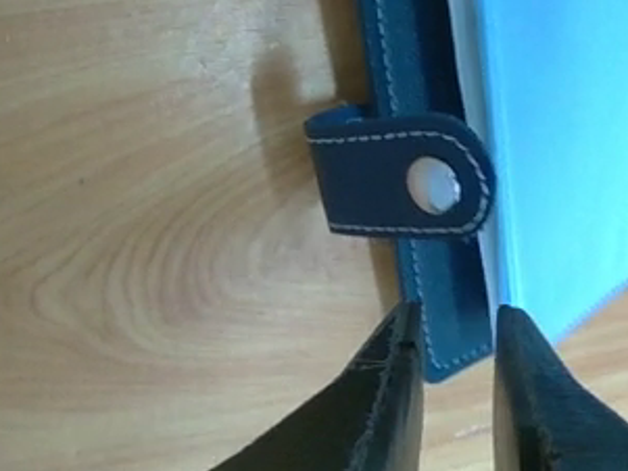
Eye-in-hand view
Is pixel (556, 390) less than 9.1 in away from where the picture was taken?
Yes
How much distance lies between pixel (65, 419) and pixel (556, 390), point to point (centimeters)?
10.5 cm
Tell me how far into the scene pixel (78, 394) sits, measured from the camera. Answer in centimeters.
17.6 cm
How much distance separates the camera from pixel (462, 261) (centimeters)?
18.4 cm
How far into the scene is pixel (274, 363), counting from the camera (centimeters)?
19.0 cm
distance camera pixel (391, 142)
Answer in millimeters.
149 mm
